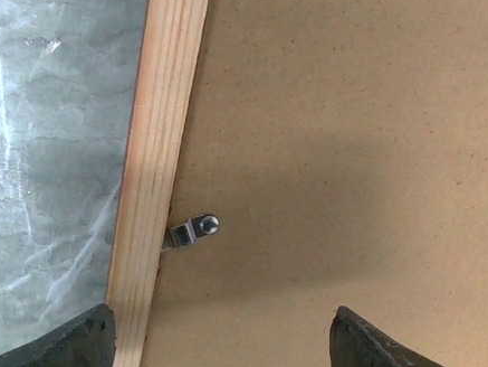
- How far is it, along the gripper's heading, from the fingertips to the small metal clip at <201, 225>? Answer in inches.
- 1.1 inches.
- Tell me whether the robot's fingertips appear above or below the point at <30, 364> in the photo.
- Above.
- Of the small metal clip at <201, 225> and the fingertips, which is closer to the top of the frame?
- The small metal clip at <201, 225>.
